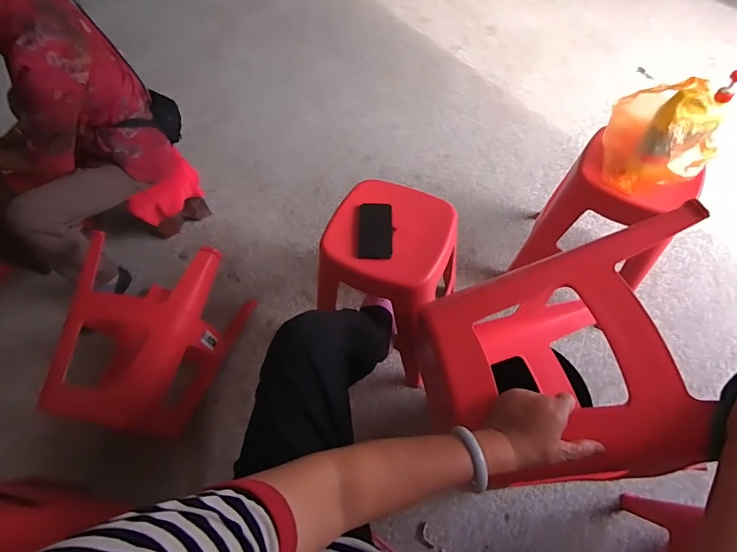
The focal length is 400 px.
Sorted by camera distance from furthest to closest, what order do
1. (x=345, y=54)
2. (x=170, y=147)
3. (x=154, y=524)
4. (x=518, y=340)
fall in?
(x=345, y=54) → (x=170, y=147) → (x=518, y=340) → (x=154, y=524)

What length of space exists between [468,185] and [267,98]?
102.4 cm

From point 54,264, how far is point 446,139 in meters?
1.563

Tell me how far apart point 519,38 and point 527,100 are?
1.548ft

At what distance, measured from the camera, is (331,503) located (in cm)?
37.0

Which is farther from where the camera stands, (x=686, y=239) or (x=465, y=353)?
(x=686, y=239)

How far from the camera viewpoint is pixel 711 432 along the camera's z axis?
0.499 metres

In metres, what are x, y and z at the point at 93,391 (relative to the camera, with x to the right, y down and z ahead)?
(-0.732, 0.308, 1.065)

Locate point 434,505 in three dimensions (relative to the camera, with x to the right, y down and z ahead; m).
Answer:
(0.173, 0.600, 1.042)

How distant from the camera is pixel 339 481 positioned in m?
0.385

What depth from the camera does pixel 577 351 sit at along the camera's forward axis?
49.24 inches

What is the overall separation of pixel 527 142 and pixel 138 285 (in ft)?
5.552

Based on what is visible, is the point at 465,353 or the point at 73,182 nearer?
the point at 465,353

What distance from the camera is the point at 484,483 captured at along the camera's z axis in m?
0.453

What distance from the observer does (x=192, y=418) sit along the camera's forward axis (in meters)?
1.164

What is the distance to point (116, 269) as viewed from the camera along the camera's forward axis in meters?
1.431

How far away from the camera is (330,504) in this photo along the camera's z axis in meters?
0.370

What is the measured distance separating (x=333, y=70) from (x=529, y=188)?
1.162 metres

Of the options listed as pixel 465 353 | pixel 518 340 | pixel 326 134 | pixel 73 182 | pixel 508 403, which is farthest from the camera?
pixel 326 134

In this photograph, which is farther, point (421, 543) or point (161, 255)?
point (161, 255)

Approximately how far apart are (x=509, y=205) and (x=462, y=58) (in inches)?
38.03

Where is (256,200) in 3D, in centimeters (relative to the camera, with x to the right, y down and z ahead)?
(-46.0, -30.9, 164.5)

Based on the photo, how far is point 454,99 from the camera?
187.2 cm
